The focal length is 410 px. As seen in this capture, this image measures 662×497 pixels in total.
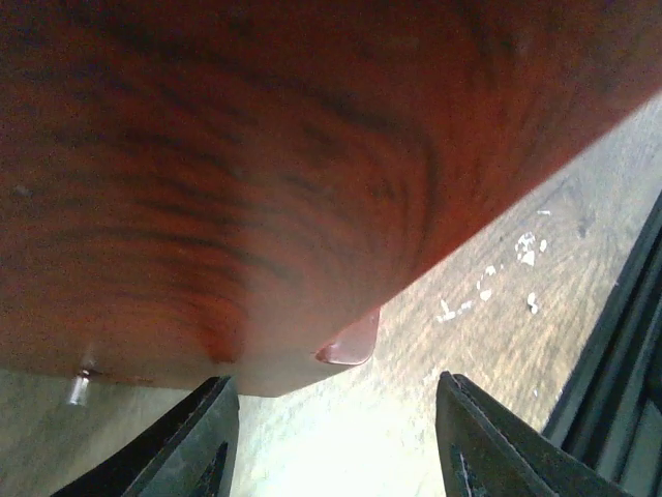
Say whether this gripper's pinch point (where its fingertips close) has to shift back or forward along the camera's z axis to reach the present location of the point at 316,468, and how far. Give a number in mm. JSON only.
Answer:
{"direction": "forward", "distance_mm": 49}

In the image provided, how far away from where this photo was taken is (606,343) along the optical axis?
25.6 cm

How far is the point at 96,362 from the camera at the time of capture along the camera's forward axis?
10.2 centimetres

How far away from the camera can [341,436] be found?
0.501 feet

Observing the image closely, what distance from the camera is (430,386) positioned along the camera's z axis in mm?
179

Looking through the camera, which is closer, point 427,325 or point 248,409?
point 248,409

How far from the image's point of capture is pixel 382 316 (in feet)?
0.58

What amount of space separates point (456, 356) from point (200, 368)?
127mm

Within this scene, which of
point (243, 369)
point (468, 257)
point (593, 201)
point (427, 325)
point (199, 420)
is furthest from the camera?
point (593, 201)

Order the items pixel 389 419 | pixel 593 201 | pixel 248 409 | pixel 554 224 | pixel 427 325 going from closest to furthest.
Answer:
pixel 248 409 → pixel 389 419 → pixel 427 325 → pixel 554 224 → pixel 593 201

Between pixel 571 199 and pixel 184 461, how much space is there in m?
0.30

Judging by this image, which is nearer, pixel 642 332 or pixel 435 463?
pixel 435 463

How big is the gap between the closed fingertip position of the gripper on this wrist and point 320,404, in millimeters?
62

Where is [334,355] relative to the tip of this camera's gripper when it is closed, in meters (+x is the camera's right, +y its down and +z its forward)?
(-0.001, -0.008, 0.009)

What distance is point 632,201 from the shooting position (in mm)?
333

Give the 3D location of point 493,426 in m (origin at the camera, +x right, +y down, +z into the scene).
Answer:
(0.026, 0.029, 0.067)

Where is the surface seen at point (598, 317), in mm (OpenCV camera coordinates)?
(170, 42, 260)

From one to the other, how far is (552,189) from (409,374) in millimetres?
182

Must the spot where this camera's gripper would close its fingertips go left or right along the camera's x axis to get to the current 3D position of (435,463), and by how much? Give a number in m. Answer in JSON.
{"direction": "right", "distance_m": 0.042}

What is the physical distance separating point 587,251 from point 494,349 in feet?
0.41

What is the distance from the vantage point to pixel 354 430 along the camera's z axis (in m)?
0.16

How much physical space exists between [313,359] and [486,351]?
130mm

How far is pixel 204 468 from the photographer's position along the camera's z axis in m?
0.07

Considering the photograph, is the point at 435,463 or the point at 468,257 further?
the point at 468,257

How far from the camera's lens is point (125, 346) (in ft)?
0.29

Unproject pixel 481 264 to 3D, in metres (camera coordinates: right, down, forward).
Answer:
(0.079, 0.007, 0.219)
